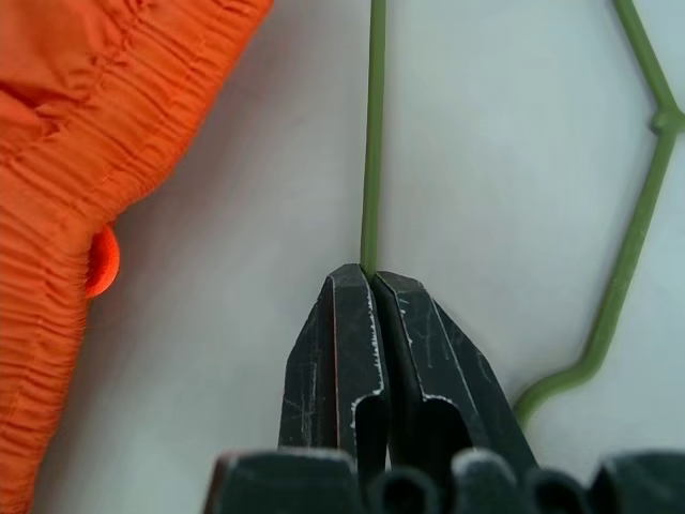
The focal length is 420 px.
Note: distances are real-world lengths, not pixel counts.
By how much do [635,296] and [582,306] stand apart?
0.013 meters

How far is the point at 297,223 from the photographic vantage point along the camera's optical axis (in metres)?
0.108

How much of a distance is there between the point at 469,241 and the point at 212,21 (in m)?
0.078

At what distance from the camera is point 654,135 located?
11.1cm

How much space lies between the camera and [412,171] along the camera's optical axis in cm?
11.0

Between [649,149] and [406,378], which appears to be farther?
[649,149]

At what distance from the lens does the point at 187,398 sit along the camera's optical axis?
10.4 cm

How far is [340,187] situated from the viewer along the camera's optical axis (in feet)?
0.359

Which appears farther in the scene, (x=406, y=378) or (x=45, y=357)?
(x=45, y=357)

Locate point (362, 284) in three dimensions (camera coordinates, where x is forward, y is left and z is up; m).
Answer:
(0.079, -0.005, -0.005)

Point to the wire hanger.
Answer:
[373, 127]

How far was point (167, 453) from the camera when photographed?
0.102 m

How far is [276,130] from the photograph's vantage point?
112mm

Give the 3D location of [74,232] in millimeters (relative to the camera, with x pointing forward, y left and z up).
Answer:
(85, 53, 5)

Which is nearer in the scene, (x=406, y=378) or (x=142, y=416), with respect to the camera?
(x=406, y=378)

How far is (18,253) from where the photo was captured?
88 millimetres

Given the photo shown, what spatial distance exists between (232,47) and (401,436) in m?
0.087

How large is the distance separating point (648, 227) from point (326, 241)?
81mm
